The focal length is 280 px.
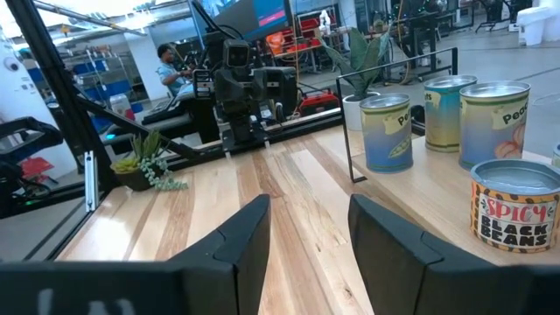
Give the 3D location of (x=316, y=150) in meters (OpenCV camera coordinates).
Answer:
(0.074, -0.018, 0.664)

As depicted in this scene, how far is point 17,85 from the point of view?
336.2cm

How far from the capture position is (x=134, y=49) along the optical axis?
3.652m

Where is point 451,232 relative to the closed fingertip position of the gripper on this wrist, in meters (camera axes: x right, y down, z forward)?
(0.153, 0.054, 0.165)

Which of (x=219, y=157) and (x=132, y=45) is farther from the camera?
(x=132, y=45)

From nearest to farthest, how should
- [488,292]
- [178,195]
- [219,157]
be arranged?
1. [488,292]
2. [178,195]
3. [219,157]

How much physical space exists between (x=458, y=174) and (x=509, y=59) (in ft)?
14.216

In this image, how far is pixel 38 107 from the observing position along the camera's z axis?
138.10 inches

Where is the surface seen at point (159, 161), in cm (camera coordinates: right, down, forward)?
(-29.9, 0.7, 66.4)

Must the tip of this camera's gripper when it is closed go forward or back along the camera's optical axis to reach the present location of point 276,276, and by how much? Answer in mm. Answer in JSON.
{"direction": "forward", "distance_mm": 223}

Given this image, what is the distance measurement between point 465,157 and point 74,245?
64.8cm

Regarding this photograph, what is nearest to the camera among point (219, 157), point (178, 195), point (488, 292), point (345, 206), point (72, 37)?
point (488, 292)

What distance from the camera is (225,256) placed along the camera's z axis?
0.197 feet

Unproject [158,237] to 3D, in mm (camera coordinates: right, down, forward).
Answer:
(-212, 132, 466)

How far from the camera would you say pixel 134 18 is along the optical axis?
3.609 metres

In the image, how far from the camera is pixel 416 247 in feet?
0.211

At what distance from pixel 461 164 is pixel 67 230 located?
0.713m

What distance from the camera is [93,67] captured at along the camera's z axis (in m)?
3.558

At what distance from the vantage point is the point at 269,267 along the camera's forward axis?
348mm

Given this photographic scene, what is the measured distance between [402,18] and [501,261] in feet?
14.455

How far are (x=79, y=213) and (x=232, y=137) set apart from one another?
1.328ft

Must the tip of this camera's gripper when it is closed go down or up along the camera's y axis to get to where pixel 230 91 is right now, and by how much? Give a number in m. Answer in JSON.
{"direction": "up", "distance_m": 0.149}

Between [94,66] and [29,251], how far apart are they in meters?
3.868

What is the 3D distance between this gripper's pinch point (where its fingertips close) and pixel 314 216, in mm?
325

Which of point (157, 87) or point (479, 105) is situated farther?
point (157, 87)

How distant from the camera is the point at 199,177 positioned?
2.207 feet

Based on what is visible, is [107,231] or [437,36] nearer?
[107,231]
